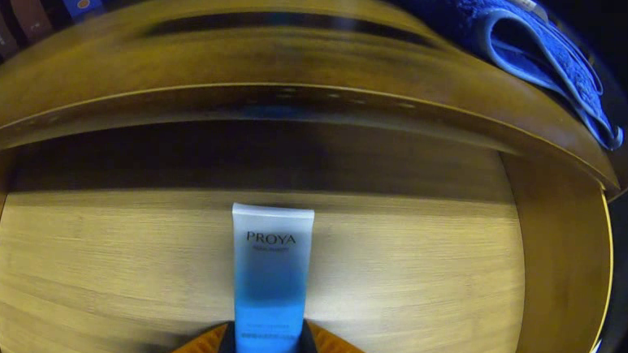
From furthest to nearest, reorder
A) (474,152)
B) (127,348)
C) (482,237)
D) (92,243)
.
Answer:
(474,152) → (482,237) → (92,243) → (127,348)

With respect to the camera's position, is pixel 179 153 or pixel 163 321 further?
pixel 179 153

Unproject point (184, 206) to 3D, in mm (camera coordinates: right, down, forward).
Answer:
(-81, 19, 151)

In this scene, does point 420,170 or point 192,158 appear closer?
point 192,158

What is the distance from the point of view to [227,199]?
0.158 m

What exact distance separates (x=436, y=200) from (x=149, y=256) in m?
0.203

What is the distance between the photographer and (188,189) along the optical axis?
156 millimetres

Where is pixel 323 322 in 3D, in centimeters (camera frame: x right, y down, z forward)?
(0.9, 9.7, 13.4)

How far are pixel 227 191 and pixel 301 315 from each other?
0.315 feet

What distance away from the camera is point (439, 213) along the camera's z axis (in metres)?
0.179

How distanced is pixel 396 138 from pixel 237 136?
11.7 cm

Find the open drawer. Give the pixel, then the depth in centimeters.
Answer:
[109, 271], 12.4 centimeters

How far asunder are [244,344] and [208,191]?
107 mm

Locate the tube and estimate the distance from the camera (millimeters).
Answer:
[270,287], 115 millimeters

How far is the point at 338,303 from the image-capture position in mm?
140

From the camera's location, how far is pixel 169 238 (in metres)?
0.142

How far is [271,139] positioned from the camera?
0.180m

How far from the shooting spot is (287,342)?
0.109 meters

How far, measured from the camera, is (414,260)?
0.161 meters
